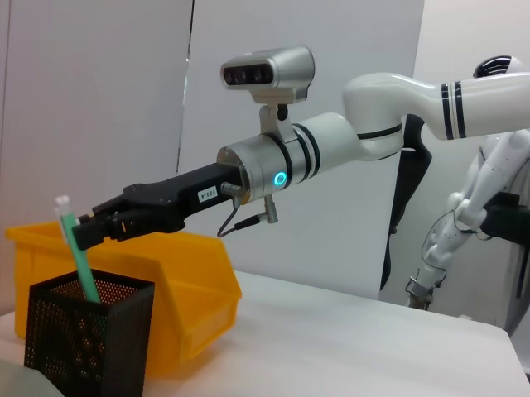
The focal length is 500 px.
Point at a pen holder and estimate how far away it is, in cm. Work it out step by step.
Location: (87, 346)
Edge pixels: (27, 328), (147, 339)
Size in pixels = √((147 − 27)² + (339 − 328)²) = 121 px
Physical size ≈ 9.5 cm
Distance from the camera = focal length × physical size / size in pixels = 500 × 9.5 / 121 = 39.3 cm
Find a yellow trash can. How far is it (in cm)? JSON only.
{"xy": [197, 293], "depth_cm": 59.3}
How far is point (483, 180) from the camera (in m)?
1.830
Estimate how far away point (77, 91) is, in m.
0.669
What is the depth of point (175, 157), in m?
0.939
